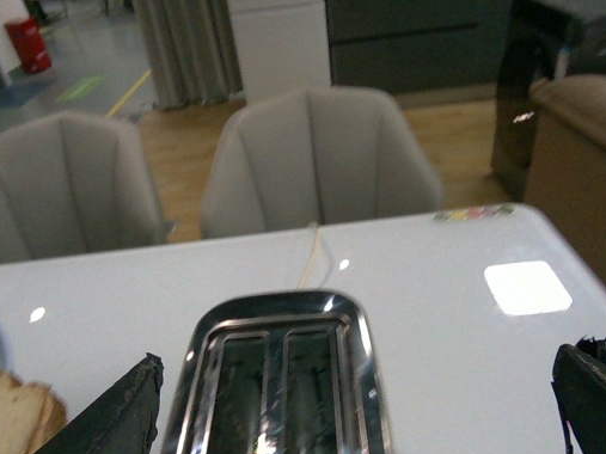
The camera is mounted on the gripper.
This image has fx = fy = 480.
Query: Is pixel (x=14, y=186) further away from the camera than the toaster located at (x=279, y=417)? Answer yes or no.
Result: Yes.
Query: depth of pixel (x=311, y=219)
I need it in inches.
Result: I'd say 41.3 in.
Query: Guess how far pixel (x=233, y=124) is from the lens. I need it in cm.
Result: Estimated at 98.3 cm.
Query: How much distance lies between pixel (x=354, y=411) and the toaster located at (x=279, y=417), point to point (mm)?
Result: 52 mm or so.
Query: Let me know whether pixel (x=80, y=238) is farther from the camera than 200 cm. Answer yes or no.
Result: No.
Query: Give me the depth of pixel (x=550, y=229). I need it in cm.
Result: Looks like 76.6 cm.
